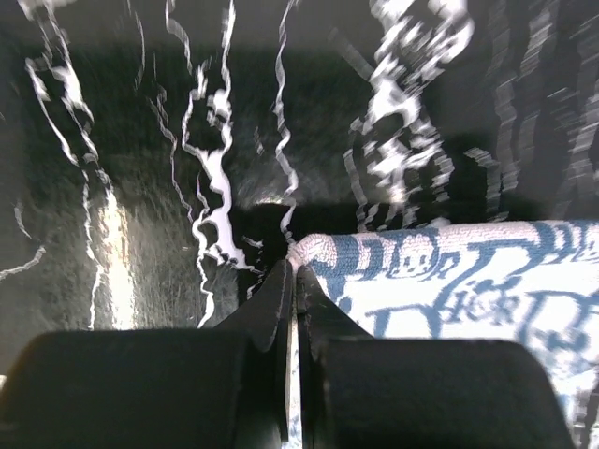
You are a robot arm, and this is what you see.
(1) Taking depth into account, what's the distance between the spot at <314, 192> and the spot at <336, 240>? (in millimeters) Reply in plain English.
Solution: Straight-line distance, the spot at <314, 192> to the spot at <336, 240>: 57 millimeters.
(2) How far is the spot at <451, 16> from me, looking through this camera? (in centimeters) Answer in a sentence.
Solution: From the lens, the spot at <451, 16> is about 19.9 centimeters away.
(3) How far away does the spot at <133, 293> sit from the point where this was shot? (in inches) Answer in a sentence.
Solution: The camera sees the spot at <133, 293> at a depth of 7.3 inches.
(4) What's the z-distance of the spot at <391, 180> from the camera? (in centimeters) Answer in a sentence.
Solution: The range from the camera to the spot at <391, 180> is 20.9 centimeters.
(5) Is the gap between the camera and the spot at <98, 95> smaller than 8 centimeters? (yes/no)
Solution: no
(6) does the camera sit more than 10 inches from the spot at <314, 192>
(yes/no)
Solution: no
